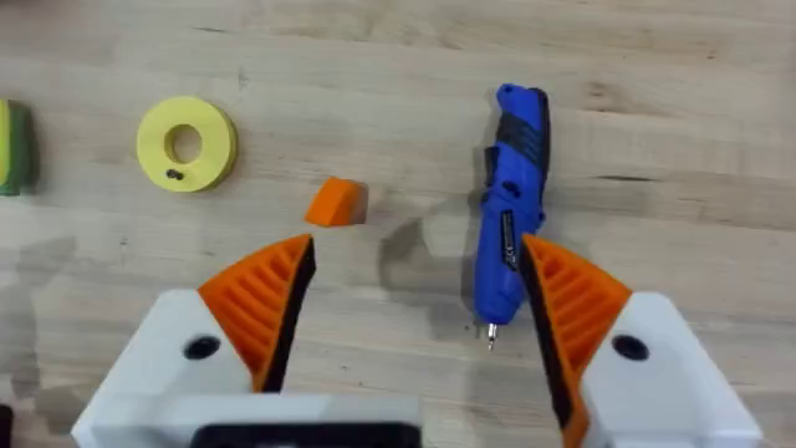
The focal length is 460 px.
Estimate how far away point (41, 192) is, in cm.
43.8
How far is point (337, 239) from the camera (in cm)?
42.0
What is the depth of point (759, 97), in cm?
39.6
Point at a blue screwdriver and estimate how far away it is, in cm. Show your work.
Position in the image: (518, 154)
Edge pixels: (502, 323), (523, 87)
Size in the image = √((523 − 502)² + (323 − 87)²) = 237 px
True size ≈ 19.6 cm
Depth = focal length × true size ÷ size in the image = 460 × 19.6 ÷ 237 = 38.0 cm
